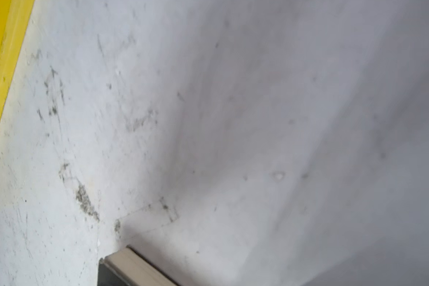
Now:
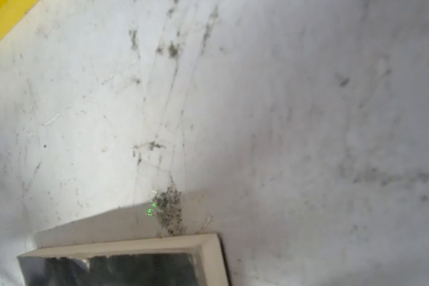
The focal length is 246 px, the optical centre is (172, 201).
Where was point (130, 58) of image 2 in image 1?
[41, 124]
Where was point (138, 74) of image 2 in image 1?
[47, 131]
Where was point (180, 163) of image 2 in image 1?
[77, 168]
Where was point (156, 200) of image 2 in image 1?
[77, 198]
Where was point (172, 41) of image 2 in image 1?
[52, 106]
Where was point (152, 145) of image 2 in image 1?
[64, 166]
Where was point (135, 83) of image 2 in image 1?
[47, 136]
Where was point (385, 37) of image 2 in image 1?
[112, 59]
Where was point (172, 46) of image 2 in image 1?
[53, 108]
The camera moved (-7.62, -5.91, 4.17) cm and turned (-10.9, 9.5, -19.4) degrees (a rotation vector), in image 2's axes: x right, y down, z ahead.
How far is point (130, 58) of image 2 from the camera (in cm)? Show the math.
Same point in image 1: (41, 124)
Lens distortion: small, but non-square pixels can throw off triangulation
Depth by eye ≈ 10.7 cm
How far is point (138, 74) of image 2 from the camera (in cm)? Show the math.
Same point in image 1: (47, 131)
Lens distortion: small, but non-square pixels can throw off triangulation
Depth by eye ≈ 10.6 cm
